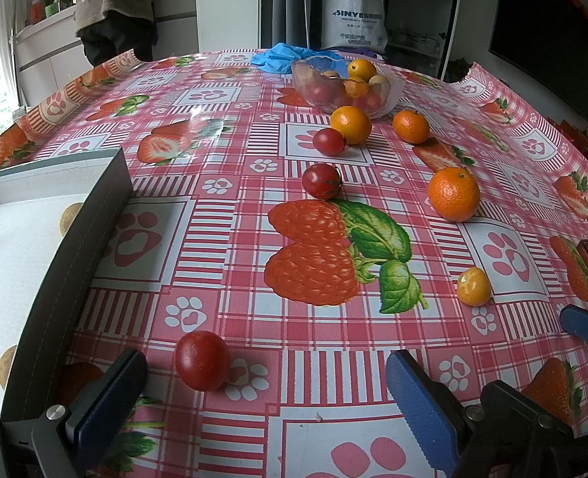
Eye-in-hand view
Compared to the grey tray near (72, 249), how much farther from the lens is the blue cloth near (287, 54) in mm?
It's 306 millimetres farther away.
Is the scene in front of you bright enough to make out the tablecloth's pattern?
Yes
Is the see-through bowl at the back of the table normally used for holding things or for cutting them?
Holding
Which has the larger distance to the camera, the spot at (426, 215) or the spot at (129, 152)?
The spot at (129, 152) is more distant.
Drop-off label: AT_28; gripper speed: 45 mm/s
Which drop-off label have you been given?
AT_28
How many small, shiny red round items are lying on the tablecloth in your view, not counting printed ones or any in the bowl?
Three
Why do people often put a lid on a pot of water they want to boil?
To heat it faster
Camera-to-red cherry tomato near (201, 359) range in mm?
Its depth is about 92 millimetres.
